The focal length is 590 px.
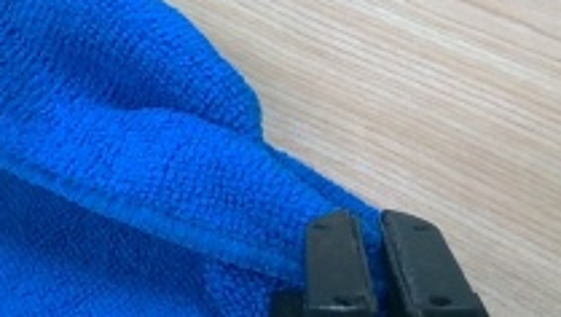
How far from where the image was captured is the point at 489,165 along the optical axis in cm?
14.5

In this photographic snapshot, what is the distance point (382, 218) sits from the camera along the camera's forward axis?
4.16 inches

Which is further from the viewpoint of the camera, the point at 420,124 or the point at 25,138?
the point at 420,124

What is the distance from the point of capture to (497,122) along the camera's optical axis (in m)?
0.154

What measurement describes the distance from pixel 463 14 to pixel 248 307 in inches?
4.77

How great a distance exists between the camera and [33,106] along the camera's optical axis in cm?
13.3

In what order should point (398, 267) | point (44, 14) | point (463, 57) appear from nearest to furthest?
point (398, 267)
point (44, 14)
point (463, 57)

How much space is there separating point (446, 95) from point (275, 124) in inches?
1.90

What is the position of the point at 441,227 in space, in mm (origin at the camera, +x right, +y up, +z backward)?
(38, -16, -136)

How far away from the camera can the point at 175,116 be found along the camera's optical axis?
13.0 centimetres

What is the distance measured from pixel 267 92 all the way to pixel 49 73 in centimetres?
5.8

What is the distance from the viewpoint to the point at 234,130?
13.0 cm

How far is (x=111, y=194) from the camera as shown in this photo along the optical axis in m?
0.111

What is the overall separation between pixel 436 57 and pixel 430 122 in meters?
0.026

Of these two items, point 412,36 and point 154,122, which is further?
point 412,36

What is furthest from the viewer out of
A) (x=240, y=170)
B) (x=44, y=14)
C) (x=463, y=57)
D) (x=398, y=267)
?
(x=463, y=57)

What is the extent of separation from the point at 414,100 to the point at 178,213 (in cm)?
8.2

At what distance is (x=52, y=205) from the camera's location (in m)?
0.144

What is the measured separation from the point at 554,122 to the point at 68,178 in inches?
4.71

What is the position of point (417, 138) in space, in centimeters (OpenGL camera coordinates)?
(3.6, 0.5, -15.4)

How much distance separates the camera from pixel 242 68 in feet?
0.587

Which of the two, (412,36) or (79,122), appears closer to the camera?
(79,122)

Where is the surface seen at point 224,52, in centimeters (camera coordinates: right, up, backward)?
(-1.7, 3.2, -18.5)
